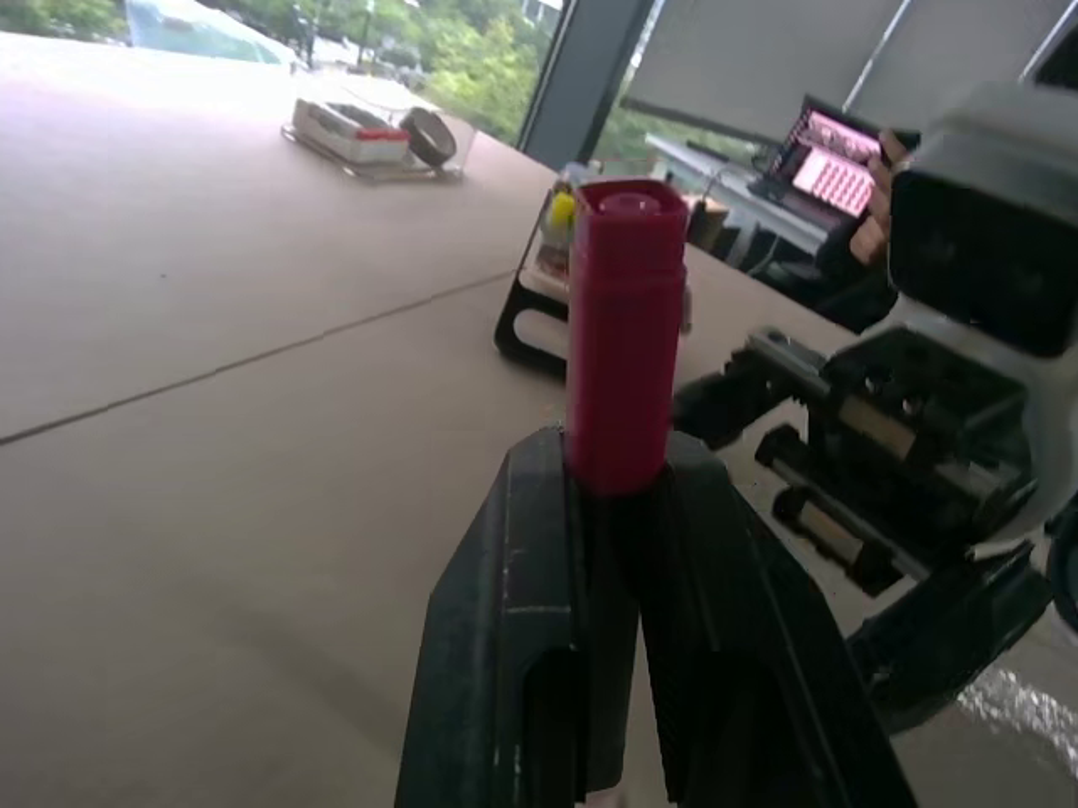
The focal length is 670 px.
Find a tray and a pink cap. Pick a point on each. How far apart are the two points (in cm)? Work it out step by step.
Tray: at (376, 133), depth ≈ 48.8 cm
Pink cap: at (624, 337), depth ≈ 7.2 cm
Offset in the image plane ≈ 23.4 cm
Depth offset = 48.8 − 7.2 = 41.6 cm
Total distance = √(offset in the image plane² + depth offset²) = √(23.4² + 41.6²) = 47.7 cm
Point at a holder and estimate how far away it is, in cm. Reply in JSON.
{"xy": [549, 310], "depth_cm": 34.0}
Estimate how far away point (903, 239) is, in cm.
14.7
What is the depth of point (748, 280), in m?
0.733
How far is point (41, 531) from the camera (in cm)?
17.4
